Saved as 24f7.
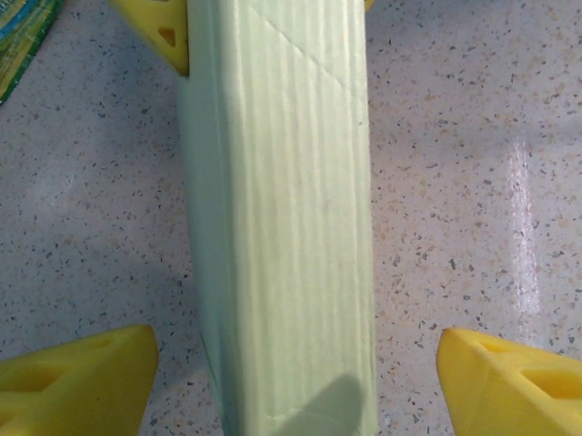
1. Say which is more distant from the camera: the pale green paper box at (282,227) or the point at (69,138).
The point at (69,138) is more distant.
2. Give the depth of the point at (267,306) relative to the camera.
That's 73 millimetres.
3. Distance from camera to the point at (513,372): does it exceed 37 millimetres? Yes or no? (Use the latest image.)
Yes
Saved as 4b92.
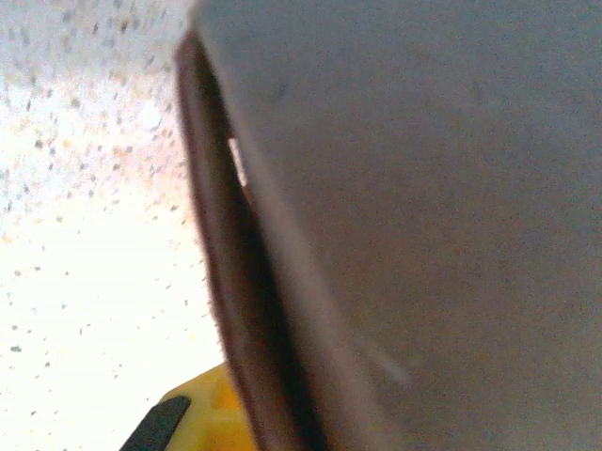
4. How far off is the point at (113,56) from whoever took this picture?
Depth: 130 millimetres.
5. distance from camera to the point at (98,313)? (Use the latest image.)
It's 169 millimetres away.
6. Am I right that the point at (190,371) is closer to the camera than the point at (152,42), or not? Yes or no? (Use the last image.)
No
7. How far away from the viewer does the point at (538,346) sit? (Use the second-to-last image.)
Roughly 172 millimetres.
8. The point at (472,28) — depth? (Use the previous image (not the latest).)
Maybe 207 millimetres.
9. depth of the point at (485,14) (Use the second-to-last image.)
Maybe 207 millimetres.
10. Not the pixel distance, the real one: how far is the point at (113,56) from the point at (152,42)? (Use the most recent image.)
~15 millimetres
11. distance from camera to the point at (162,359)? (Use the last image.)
Depth: 198 millimetres.
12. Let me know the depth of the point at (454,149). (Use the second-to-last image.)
Somewhere near 196 millimetres.
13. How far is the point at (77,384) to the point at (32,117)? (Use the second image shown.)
129 millimetres or so.
